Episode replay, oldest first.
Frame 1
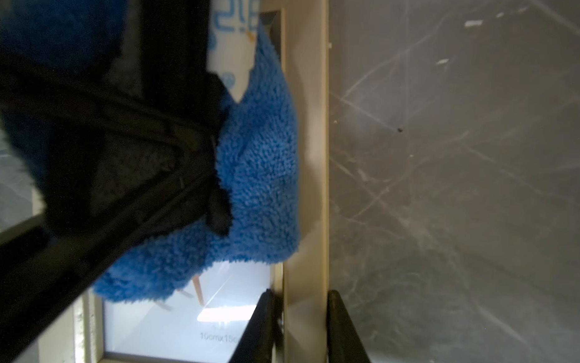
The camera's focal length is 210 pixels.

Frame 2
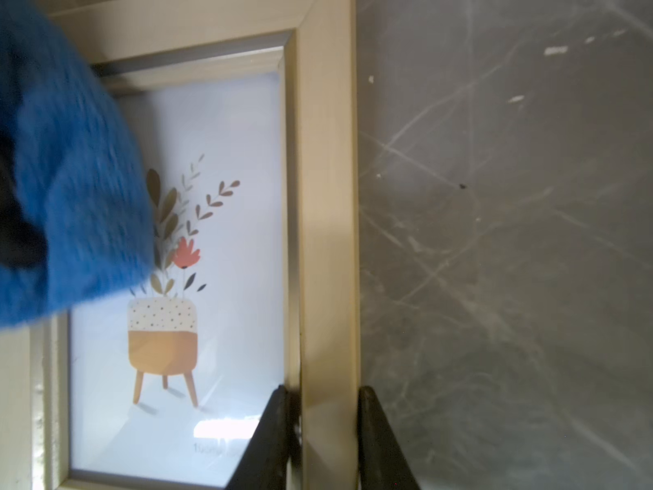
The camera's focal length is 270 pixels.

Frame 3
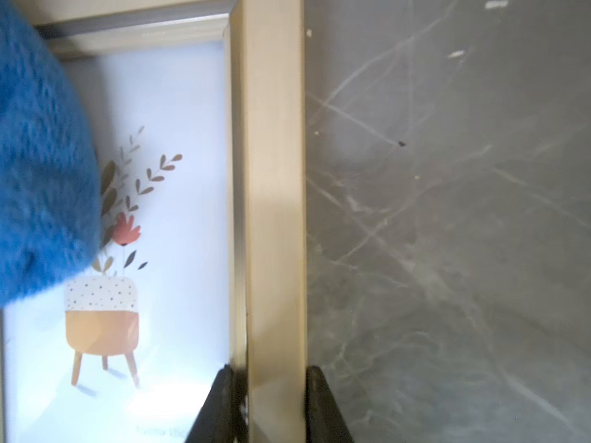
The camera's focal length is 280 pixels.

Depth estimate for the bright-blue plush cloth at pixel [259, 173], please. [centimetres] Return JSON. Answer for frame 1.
{"estimate_cm": 7.0}
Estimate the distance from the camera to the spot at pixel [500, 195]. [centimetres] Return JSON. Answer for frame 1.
{"estimate_cm": 8.6}
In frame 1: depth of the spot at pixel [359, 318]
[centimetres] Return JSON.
{"estimate_cm": 9.8}
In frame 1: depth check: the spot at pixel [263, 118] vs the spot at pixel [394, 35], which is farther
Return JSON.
{"estimate": "spot at pixel [394, 35]"}
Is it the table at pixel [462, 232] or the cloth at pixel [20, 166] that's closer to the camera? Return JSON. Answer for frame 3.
{"estimate": "cloth"}
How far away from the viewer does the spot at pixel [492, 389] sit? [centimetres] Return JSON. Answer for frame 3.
{"estimate_cm": 10.2}
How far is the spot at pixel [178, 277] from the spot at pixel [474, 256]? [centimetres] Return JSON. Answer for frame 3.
{"estimate_cm": 10.1}
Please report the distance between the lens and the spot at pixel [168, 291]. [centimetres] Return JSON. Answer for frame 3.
{"estimate_cm": 9.7}
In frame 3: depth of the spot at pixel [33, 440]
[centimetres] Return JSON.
{"estimate_cm": 9.8}
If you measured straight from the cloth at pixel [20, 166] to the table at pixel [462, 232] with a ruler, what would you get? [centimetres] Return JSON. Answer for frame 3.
{"estimate_cm": 13.5}
